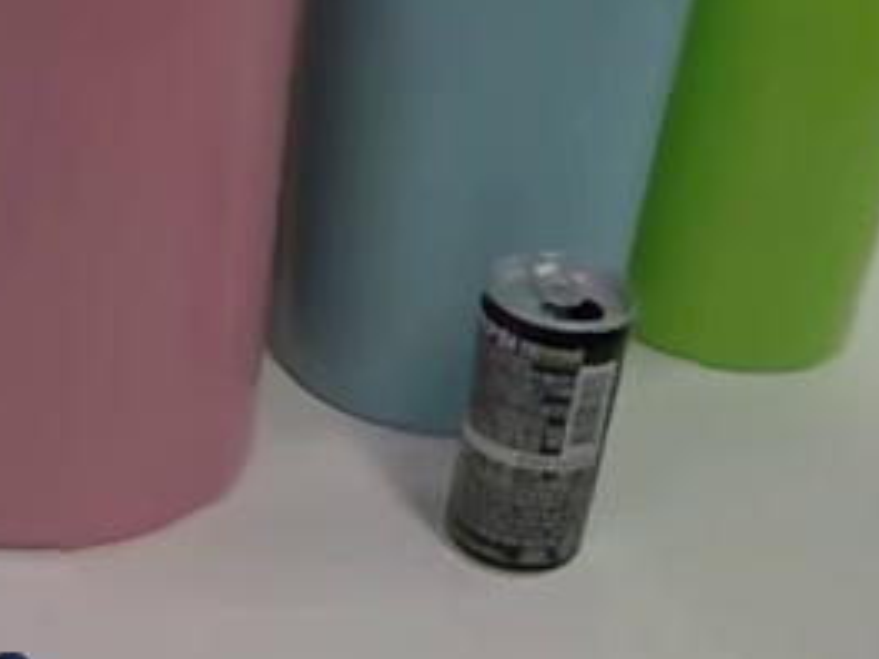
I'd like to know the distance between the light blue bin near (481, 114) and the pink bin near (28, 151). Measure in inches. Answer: about 6 in
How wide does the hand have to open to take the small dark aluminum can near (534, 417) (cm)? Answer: about 5 cm
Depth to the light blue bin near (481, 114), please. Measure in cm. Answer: about 47 cm
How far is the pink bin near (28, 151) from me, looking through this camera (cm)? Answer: about 37 cm
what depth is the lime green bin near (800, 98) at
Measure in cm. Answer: about 56 cm
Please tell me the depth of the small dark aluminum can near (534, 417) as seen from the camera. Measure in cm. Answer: about 44 cm
